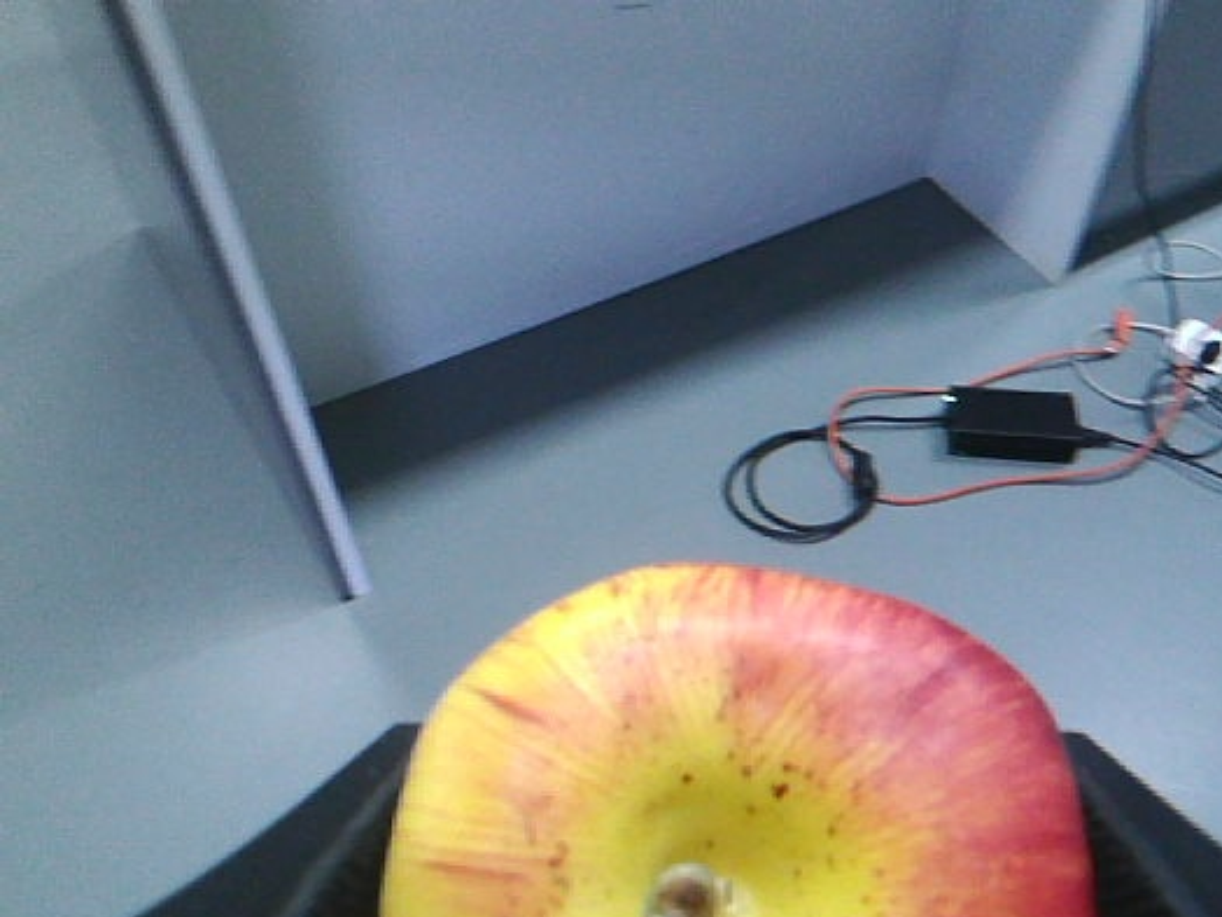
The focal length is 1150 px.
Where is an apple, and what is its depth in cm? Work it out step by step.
Position in the image: (738, 850)
Edges: (392, 842), (1085, 842)
Size in the image = 1085 - 392 = 693 px
True size ≈ 5.5 cm
Depth = focal length × true size / size in the image = 1150 × 5.5 / 693 = 9.1 cm
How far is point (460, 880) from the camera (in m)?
0.089
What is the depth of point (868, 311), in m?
1.720
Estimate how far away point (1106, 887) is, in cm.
9.2
